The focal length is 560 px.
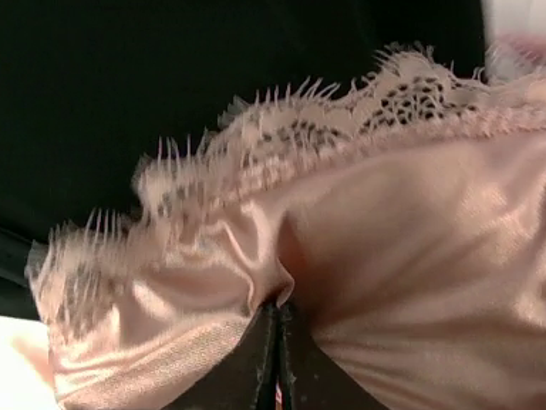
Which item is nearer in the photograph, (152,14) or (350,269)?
(350,269)

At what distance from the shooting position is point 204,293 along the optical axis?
14.6 centimetres

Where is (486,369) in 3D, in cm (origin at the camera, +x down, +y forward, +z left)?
(3.9, 12.8, -5.1)

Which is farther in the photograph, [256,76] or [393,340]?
[256,76]

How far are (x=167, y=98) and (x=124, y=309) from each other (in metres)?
0.069

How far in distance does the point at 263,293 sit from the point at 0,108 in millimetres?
116

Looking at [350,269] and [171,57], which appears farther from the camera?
[171,57]

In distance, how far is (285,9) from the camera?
17.0 centimetres

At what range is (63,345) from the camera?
0.153 meters

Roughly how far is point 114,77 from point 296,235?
8.5 cm

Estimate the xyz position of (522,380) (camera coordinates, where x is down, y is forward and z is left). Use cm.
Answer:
(4.1, 12.7, -5.9)

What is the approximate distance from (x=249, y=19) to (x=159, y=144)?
4.8cm

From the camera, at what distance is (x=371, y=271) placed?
0.453 feet

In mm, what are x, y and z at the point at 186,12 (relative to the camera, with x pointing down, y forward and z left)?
(-59, 174, 26)

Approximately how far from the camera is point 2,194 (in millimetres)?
195

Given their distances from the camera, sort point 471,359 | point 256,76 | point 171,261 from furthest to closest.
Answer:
point 256,76, point 171,261, point 471,359

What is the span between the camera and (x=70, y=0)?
17.9 cm

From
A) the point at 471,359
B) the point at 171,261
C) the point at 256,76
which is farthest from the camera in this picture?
the point at 256,76

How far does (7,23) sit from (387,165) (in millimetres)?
133

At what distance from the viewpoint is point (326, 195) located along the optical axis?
13.9 cm

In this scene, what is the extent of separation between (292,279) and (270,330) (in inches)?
0.94

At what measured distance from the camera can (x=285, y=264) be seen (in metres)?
0.142

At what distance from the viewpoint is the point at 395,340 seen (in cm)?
13.5
